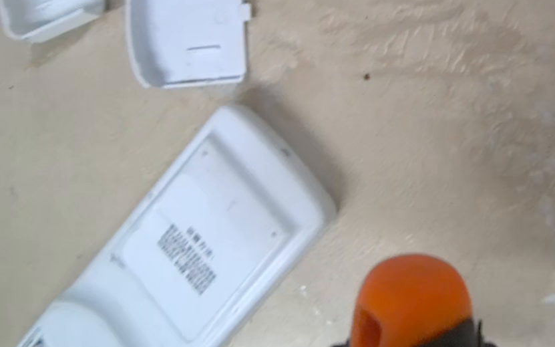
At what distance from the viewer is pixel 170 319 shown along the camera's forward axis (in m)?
0.181

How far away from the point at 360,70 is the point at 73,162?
0.127 meters

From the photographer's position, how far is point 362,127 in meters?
0.161

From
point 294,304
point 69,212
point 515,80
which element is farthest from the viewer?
point 69,212

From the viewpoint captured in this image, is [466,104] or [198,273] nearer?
[466,104]

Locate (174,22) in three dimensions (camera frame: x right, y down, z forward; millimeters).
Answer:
(-37, -56, 189)

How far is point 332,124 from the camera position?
0.166 m

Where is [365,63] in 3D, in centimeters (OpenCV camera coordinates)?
(3.2, -3.7, 15.9)

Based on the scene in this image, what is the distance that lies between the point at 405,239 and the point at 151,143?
0.107m

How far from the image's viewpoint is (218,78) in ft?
0.600

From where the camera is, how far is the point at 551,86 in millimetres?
131

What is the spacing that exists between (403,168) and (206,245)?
0.237 feet

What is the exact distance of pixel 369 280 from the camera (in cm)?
8.4

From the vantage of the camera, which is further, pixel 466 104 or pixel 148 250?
pixel 148 250

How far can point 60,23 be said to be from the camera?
0.202 meters

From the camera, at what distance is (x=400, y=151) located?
156 millimetres

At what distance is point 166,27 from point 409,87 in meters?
0.098

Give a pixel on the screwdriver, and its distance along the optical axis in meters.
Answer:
(410,301), 0.078 meters
